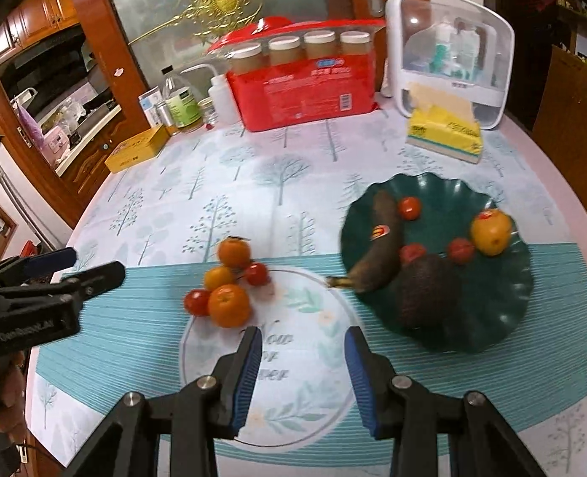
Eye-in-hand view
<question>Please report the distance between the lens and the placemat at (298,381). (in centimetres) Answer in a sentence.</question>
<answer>The distance from the camera to the placemat at (298,381) comes out to 21.4 cm.</answer>
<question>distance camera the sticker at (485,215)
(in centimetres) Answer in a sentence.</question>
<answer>The sticker at (485,215) sits 22.9 cm from the camera.</answer>
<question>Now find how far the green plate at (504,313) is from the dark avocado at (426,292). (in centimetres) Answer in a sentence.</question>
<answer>Between the dark avocado at (426,292) and the green plate at (504,313), the distance is 10.4 cm.</answer>
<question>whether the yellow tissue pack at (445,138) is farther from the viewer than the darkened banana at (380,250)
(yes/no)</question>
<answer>yes</answer>
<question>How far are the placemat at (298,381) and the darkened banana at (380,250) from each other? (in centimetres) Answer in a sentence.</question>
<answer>The segment joining the placemat at (298,381) and the darkened banana at (380,250) has a length of 14.8 cm.</answer>
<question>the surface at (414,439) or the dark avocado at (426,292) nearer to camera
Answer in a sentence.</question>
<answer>Between the dark avocado at (426,292) and the surface at (414,439), the nearer to the camera turns out to be the surface at (414,439).</answer>
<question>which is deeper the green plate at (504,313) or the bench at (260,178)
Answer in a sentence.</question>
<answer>In this photo, of the green plate at (504,313) and the bench at (260,178), the more distant one is the bench.</answer>
